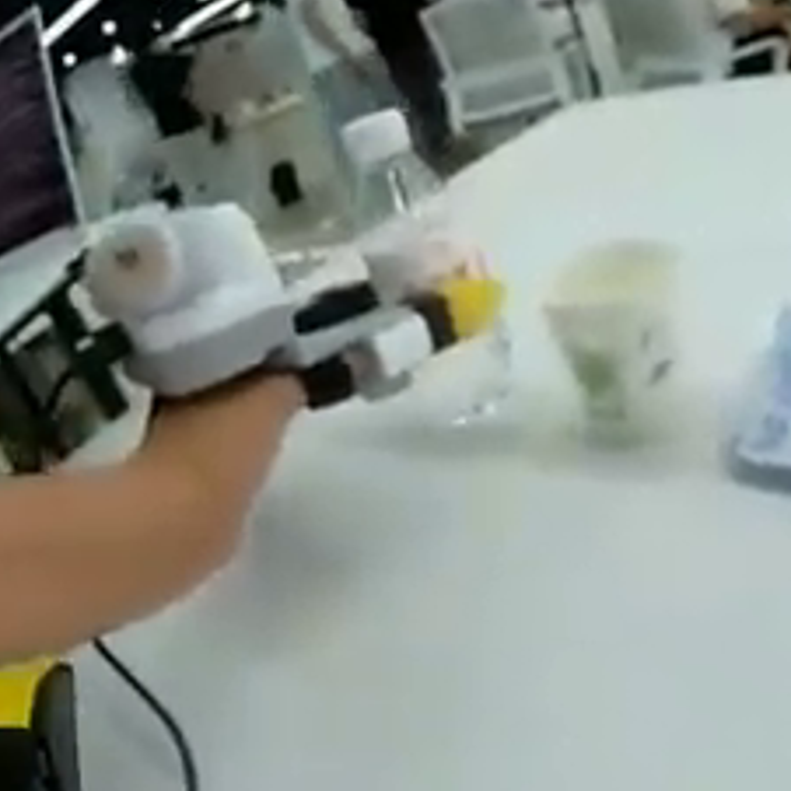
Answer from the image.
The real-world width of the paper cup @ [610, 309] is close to 5.4 cm.
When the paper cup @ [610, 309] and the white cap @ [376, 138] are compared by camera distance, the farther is the white cap.
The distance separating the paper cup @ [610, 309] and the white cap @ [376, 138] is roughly 15.2 cm.
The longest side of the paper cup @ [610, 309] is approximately 9.9 cm.
